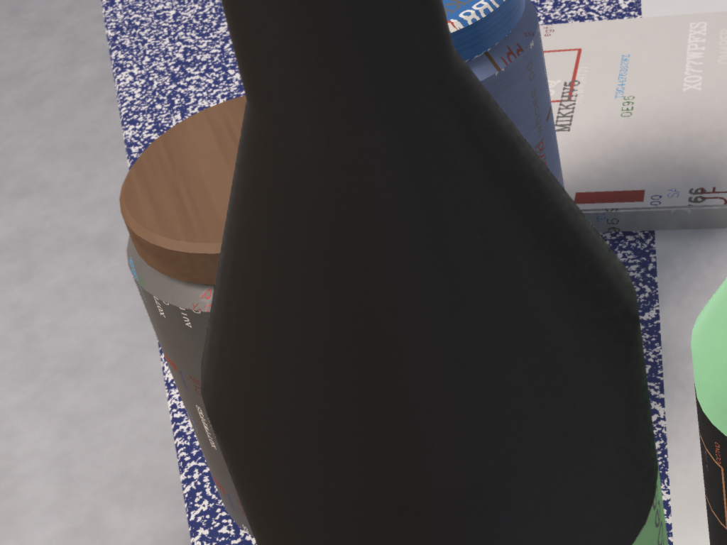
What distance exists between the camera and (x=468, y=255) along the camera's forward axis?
207 millimetres

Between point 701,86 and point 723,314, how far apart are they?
283mm

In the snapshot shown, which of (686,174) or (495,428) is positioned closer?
(495,428)

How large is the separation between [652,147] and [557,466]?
1.240 feet

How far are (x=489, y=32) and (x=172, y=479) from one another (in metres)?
1.063

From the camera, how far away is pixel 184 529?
4.526 feet

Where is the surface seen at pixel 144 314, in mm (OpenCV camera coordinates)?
(-256, 49, 1667)

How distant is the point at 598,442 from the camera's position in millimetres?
224

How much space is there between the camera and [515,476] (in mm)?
216

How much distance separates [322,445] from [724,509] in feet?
0.611

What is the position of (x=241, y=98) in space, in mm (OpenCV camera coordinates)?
(-38, -54, 443)

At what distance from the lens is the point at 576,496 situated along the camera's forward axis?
22.5 cm

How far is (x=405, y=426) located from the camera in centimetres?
21.1

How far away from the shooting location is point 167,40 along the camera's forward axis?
2.532 feet

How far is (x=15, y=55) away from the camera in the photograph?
2.288 m

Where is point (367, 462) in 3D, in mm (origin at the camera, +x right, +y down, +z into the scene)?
(1, 29, 214)

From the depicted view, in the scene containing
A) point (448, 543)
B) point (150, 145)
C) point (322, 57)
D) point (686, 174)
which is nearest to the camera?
point (322, 57)

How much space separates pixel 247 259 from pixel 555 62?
0.452m

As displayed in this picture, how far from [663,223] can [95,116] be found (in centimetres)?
161.9

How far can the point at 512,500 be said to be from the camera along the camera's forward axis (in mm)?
218

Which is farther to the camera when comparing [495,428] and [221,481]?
[221,481]

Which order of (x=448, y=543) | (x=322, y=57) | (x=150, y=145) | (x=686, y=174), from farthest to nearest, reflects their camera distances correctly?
(x=686, y=174)
(x=150, y=145)
(x=448, y=543)
(x=322, y=57)
